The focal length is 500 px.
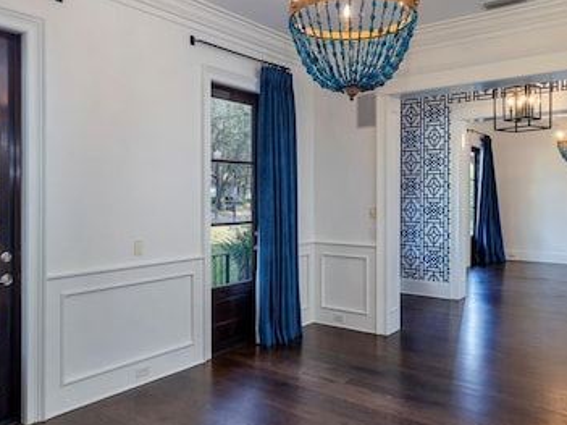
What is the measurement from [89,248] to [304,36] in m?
2.18

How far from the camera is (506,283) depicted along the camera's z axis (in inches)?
317

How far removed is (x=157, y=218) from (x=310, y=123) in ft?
7.63

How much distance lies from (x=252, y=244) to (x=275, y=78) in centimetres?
164

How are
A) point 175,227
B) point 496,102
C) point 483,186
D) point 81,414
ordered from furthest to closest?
point 483,186
point 496,102
point 175,227
point 81,414

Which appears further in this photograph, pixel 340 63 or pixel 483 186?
pixel 483 186

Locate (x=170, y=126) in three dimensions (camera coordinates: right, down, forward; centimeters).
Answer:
(-91, -69, 401)

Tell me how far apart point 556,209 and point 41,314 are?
33.4ft

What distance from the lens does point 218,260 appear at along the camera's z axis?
4.60 m

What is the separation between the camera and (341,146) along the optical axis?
5.42m

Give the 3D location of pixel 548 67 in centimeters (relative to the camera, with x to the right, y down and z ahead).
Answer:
(218, -120, 404)

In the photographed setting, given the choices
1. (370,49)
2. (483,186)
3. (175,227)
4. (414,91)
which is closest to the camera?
(370,49)

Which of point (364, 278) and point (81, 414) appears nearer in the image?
point (81, 414)

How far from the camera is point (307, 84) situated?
5512mm

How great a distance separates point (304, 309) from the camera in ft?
18.2

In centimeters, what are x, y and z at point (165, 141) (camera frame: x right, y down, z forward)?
(-94, -57, 398)

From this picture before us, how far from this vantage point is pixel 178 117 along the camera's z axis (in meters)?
4.08

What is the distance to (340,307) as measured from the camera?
18.0 ft

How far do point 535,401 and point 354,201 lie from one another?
2588 millimetres

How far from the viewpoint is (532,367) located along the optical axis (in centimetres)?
413

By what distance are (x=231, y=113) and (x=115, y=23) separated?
1360 millimetres

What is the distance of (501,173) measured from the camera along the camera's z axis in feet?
36.3

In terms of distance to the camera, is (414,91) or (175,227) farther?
(414,91)
